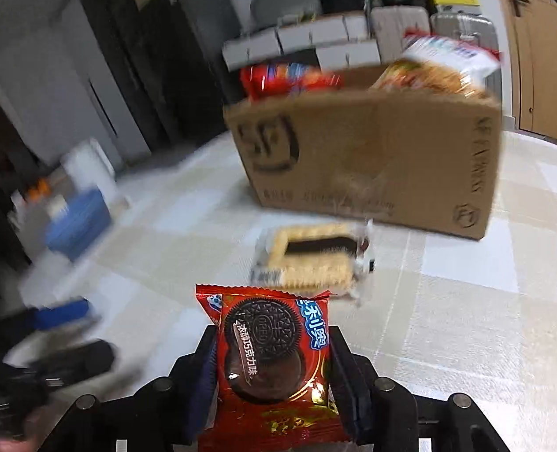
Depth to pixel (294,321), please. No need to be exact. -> I'd estimate 4 in.
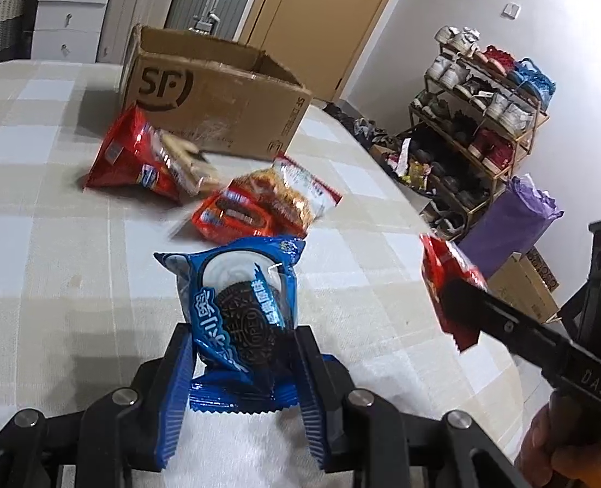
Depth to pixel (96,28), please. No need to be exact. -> I'd estimate 51 in.
